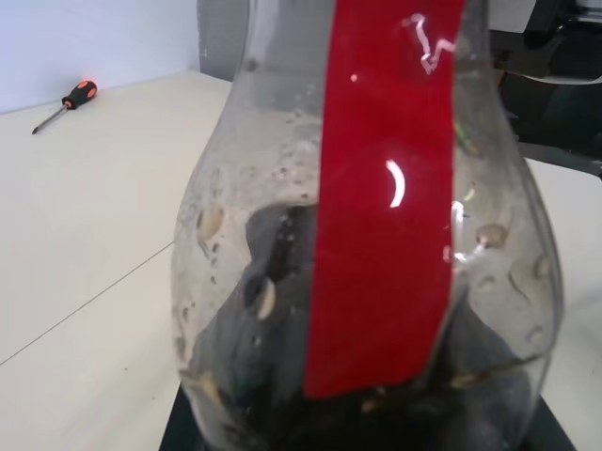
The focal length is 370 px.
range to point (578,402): 235mm.
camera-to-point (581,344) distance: 271mm.
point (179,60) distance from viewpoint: 777mm.
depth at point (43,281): 280mm.
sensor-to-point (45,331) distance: 246mm.
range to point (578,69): 140mm.
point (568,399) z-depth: 236mm.
